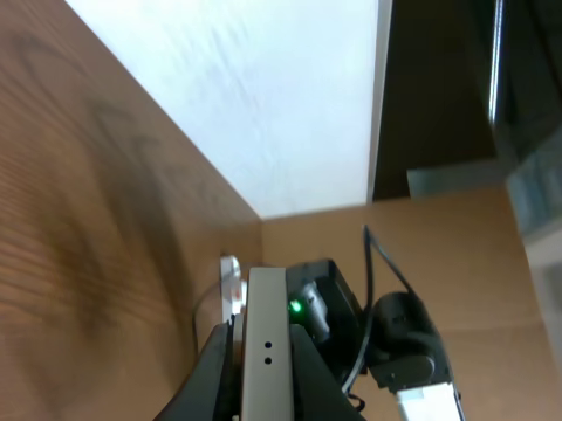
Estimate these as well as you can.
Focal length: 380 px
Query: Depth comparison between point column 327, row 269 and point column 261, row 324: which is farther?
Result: point column 327, row 269
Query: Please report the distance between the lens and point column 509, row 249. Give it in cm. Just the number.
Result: 107.5
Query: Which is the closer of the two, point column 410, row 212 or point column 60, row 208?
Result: point column 60, row 208
